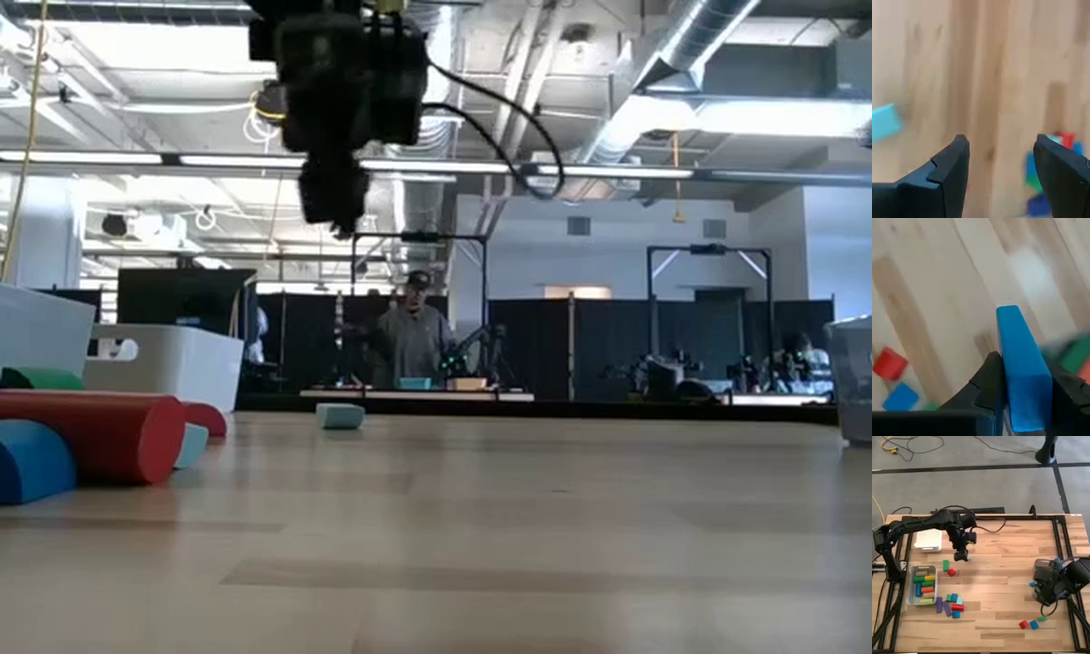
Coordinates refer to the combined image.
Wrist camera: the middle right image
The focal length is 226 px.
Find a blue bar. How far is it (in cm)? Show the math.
Position in the image: (1018, 375)
Edge pixels: (1005, 370), (1046, 365)
Size in pixels = √((1046 − 1005)² + (370 − 365)²) = 41 px
True size ≈ 1.5 cm
Distance = focal length × true size ÷ size in pixels = 226 × 1.5 ÷ 41 = 8.3 cm
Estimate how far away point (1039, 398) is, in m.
0.078
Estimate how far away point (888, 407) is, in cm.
27.4
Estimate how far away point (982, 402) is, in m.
0.063
